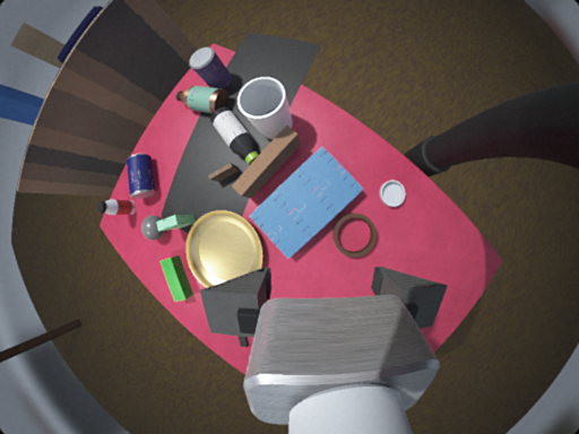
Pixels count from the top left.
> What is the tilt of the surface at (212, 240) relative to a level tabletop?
0°
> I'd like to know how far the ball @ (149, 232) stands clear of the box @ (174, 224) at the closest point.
27 millimeters
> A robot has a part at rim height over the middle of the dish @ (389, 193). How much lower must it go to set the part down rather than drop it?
14 millimeters
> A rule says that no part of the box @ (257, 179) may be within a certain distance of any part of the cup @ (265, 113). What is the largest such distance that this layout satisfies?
8 millimeters
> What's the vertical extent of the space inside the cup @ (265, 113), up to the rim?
131 millimeters
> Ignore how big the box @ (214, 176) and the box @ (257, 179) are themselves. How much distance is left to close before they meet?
39 millimeters
